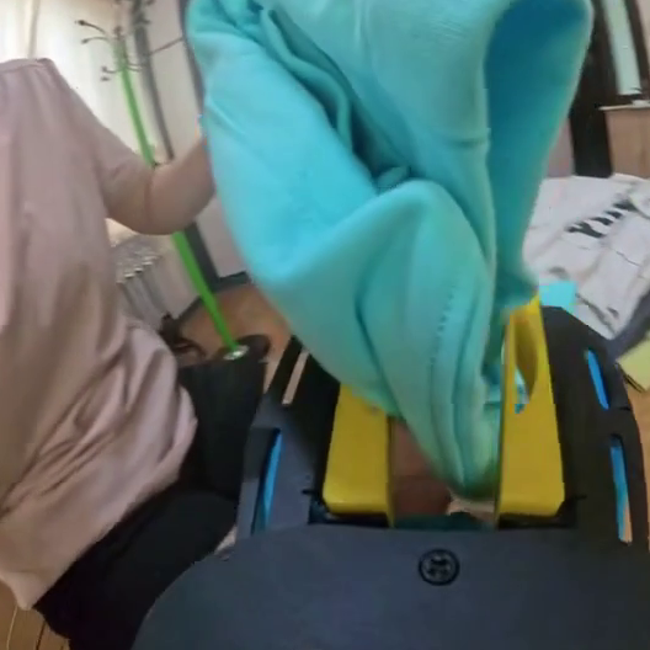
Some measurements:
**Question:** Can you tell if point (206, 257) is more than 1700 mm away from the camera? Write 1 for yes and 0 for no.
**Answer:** 1

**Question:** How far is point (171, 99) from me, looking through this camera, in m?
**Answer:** 2.499 m

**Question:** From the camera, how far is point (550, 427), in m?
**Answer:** 0.062 m

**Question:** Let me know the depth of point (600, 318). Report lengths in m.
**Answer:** 0.354 m

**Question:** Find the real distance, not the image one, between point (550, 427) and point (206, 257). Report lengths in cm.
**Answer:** 351.6 cm

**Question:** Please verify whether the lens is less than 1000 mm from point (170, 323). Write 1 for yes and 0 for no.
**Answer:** 0

